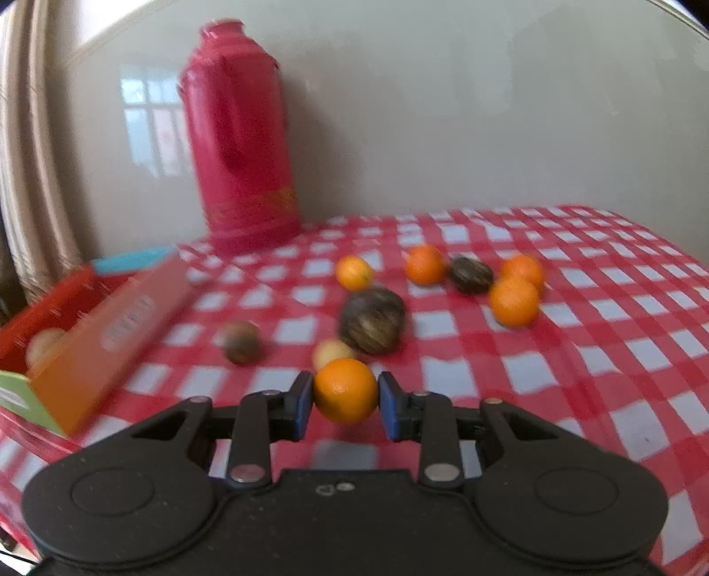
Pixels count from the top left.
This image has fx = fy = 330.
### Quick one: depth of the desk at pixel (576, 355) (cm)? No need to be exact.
17 centimeters

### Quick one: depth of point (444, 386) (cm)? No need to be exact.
19 centimeters

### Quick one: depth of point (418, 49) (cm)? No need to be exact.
42 centimeters

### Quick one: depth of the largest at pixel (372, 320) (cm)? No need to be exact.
21 centimeters

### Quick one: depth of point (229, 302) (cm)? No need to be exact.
33 centimeters

